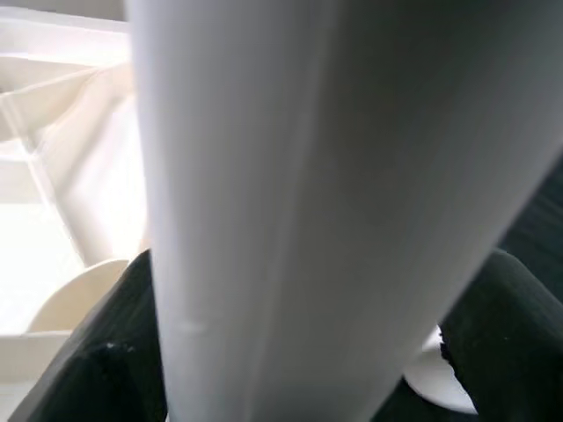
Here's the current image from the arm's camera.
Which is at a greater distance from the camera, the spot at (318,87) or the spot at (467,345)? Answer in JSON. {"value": "spot at (467,345)"}
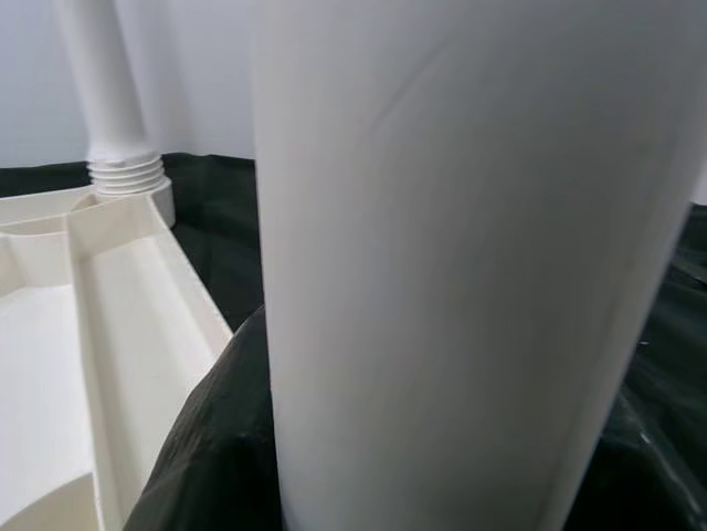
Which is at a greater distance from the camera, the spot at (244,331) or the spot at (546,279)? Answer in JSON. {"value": "spot at (244,331)"}
